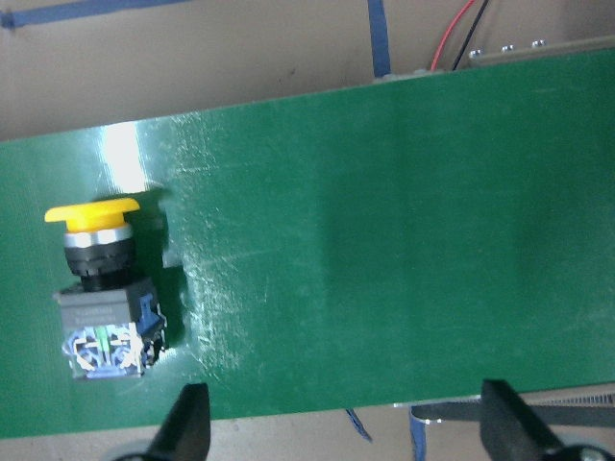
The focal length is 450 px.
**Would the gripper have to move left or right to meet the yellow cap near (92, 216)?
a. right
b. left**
b

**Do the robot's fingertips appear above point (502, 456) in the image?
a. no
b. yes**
b

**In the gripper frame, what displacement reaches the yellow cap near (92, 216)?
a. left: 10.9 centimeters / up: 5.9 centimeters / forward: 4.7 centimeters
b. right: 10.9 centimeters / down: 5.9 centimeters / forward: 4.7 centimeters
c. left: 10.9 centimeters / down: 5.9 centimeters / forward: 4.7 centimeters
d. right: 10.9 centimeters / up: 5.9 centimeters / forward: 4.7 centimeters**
a

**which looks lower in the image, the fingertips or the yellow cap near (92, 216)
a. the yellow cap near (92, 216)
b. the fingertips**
b

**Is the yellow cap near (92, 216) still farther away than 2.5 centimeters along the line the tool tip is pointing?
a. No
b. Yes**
b

